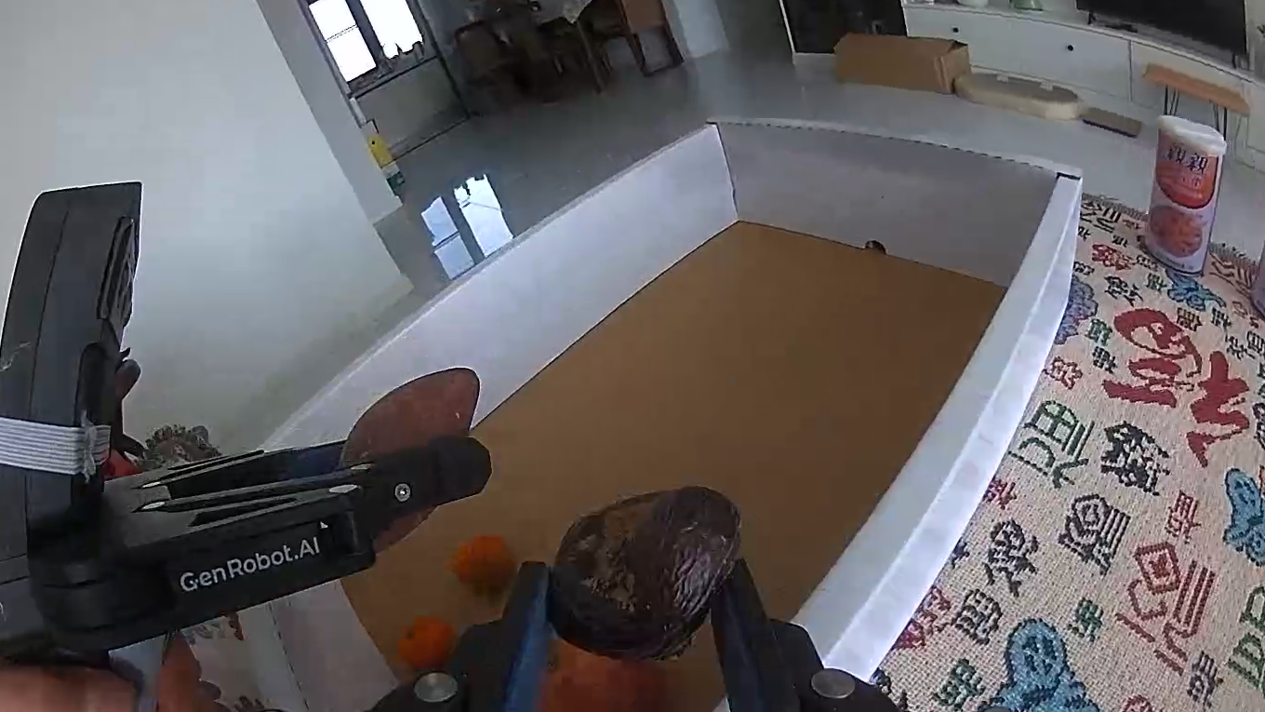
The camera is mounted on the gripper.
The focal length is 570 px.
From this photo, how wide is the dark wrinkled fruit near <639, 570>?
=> 3.4cm
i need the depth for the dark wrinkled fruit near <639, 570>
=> 10.7cm
